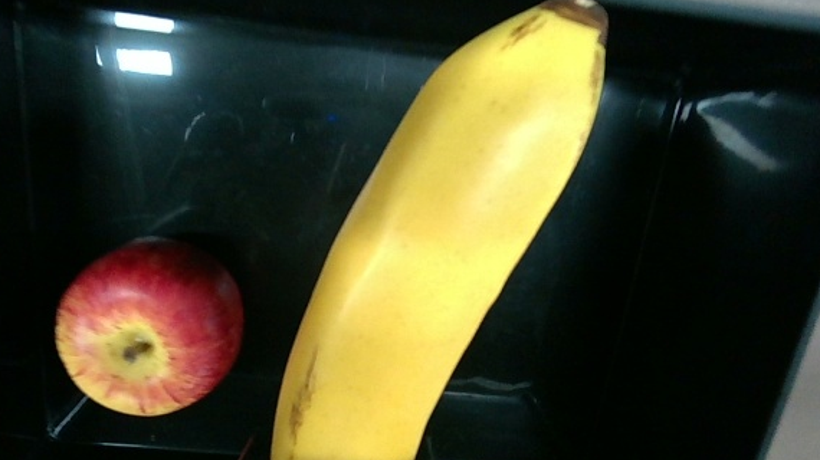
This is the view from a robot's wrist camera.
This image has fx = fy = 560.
Question: Not the length, the width: how wide is the red-and-yellow apple?
[a] 12 centimetres [b] 3 centimetres [c] 5 centimetres [d] 7 centimetres
Answer: d

Question: What's the depth of the banana in this frame?
[a] 22 centimetres [b] 42 centimetres [c] 12 centimetres
Answer: c

Question: Using depth, how far is the banana at pixel (429, 315) from the red-and-yellow apple at pixel (151, 327)?
[a] 49 centimetres [b] 14 centimetres [c] 21 centimetres [d] 32 centimetres
Answer: b

